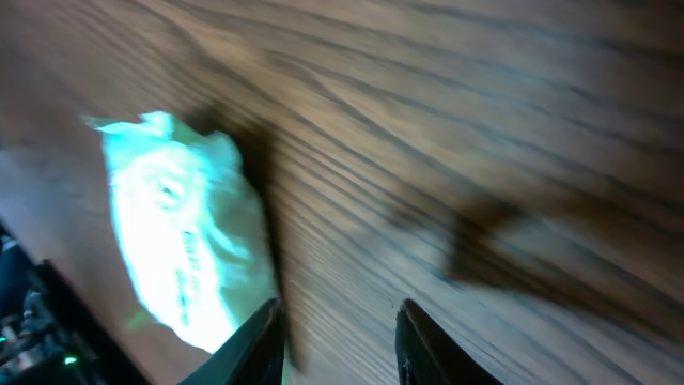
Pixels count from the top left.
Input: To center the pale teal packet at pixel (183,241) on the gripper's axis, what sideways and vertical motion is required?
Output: Left by 2.3 in / up by 0.0 in.
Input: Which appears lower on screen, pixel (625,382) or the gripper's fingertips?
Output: Pixel (625,382).
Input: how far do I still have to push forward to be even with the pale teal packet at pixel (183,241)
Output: Approximately 1.5 in.
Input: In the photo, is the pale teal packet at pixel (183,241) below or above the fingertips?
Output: Above.
